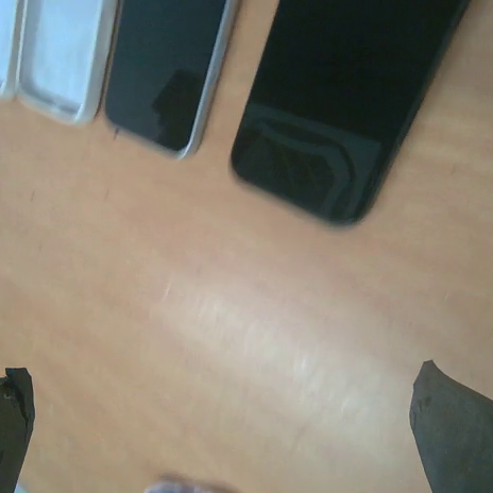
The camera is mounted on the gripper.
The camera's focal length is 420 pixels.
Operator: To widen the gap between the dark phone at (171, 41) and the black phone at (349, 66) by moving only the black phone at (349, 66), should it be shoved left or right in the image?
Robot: right
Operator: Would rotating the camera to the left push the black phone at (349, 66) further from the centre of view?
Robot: yes
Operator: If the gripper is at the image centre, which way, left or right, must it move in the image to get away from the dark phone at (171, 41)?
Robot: right
